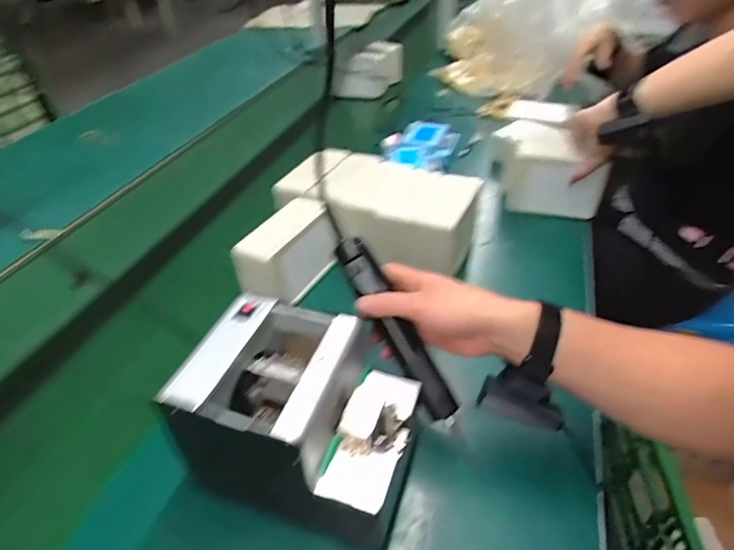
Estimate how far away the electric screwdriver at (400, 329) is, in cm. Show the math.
Edges: (344, 238), (450, 422)
Real size across the view: about 20.7 cm
Size in pixels = sqrt((450 - 344)^2 + (422 - 238)^2) = 212 px
Focal length: about 480 px
Depth = focal length * real size / size in pixels = 480 * 20.7 / 212 = 46.9 cm
